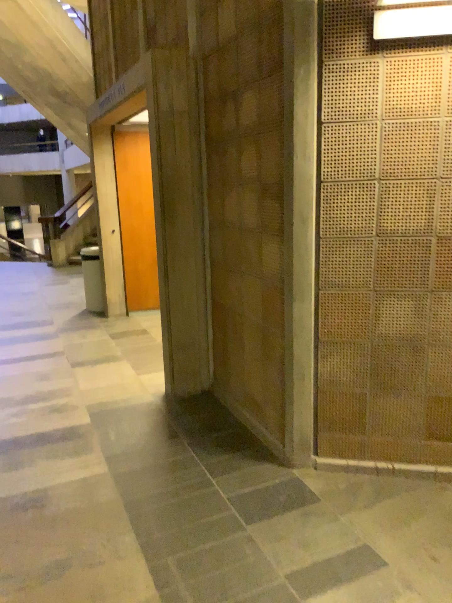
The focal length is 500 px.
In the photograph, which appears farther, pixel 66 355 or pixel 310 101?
pixel 66 355

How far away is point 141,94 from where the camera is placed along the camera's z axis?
3.63 m

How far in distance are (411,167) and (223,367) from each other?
1779 millimetres

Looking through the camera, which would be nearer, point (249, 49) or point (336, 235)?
point (336, 235)

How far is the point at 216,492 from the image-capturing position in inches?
97.0

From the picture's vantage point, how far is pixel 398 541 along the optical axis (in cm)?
208

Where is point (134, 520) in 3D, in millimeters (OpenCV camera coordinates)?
(-411, 1020, 2271)

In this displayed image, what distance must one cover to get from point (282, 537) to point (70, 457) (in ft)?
4.33

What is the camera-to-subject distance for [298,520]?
7.33 ft

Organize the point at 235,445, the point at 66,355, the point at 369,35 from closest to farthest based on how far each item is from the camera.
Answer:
the point at 369,35 → the point at 235,445 → the point at 66,355

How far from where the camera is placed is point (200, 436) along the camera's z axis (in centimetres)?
303

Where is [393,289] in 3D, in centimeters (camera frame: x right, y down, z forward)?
(77, -2, 231)

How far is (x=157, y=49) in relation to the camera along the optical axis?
124 inches

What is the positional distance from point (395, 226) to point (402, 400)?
837mm

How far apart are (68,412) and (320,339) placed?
6.21 ft

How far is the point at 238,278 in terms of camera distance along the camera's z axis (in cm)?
302

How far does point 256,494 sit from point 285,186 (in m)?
1.49

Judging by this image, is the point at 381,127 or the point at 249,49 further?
the point at 249,49

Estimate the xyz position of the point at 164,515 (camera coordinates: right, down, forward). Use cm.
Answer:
(-28, 101, 230)

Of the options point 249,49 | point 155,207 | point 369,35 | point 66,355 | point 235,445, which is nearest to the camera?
point 369,35

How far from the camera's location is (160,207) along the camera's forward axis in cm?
321

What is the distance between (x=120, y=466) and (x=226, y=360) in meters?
0.97

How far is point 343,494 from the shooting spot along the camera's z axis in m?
2.40
